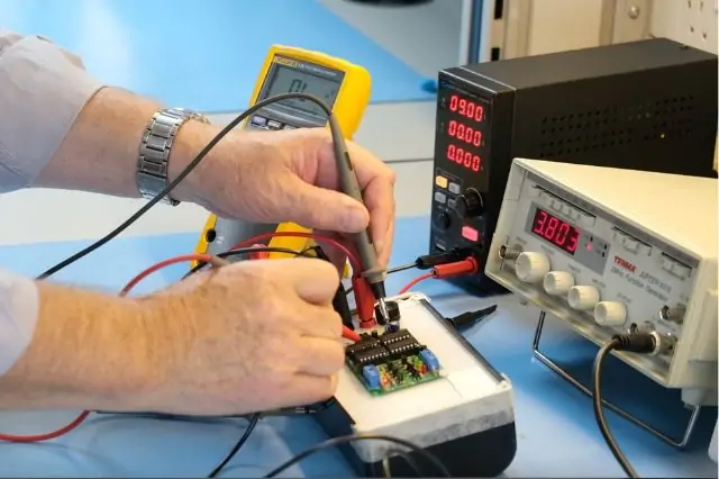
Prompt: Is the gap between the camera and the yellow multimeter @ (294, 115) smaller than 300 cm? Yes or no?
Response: yes

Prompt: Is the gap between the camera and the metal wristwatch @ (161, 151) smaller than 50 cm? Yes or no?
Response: no

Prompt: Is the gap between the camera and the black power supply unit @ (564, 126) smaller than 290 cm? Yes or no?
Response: yes

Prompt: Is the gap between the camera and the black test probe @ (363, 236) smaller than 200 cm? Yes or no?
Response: yes

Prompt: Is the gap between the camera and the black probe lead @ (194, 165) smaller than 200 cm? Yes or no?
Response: yes

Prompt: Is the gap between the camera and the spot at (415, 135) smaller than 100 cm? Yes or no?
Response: no

